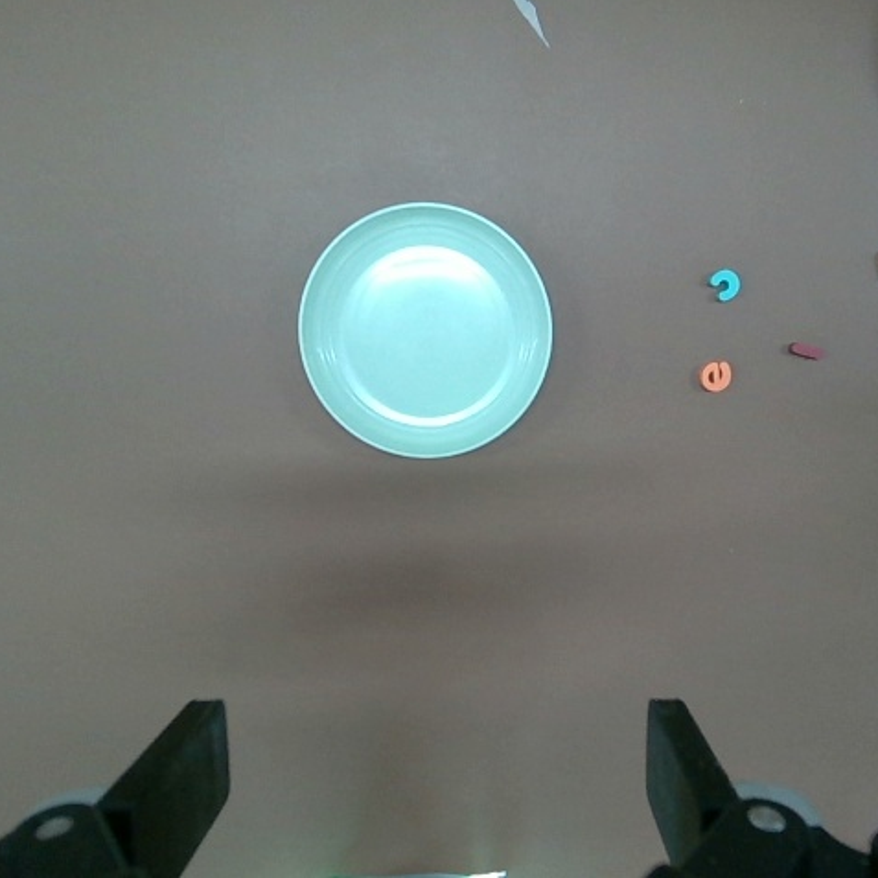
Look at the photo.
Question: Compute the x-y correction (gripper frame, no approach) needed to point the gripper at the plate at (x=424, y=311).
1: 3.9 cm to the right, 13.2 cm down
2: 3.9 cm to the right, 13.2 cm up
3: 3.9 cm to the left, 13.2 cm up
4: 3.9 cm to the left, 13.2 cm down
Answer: 3

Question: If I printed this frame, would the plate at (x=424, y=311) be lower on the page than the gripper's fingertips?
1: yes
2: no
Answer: 2

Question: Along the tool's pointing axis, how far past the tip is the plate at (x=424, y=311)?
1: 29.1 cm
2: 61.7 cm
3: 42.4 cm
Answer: 3

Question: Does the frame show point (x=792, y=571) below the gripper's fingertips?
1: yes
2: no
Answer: 2

